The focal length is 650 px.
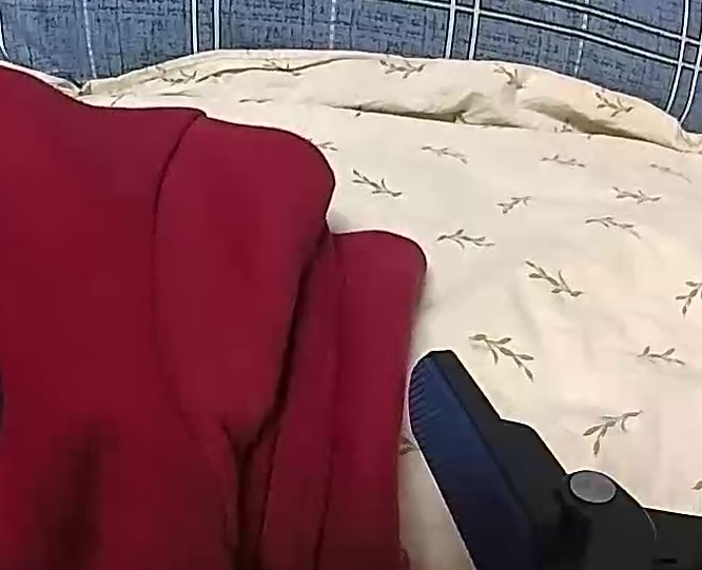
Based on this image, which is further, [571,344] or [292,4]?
[292,4]

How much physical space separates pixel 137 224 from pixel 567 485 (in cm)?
15.5

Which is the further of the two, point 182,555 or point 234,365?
point 234,365

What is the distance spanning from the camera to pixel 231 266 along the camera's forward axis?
0.184 metres

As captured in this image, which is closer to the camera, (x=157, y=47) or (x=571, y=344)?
(x=571, y=344)

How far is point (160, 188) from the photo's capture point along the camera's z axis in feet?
0.690

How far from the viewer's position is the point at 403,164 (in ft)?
1.075

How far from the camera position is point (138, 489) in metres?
0.135

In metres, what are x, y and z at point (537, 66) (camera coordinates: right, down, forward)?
(0.118, -0.127, 0.372)

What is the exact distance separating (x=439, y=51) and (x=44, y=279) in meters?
0.278

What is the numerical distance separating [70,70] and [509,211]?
0.285 meters

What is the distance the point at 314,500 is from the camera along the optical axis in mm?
150

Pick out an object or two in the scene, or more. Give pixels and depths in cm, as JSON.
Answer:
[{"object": "cream leaf-print pillow", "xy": [663, 283], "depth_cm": 26.7}]

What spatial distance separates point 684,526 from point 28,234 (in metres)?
0.189

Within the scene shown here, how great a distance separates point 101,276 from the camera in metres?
0.180

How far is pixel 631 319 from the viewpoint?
252 millimetres

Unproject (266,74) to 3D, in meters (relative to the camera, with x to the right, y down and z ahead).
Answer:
(-0.047, -0.122, 0.364)

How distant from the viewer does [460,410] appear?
107mm
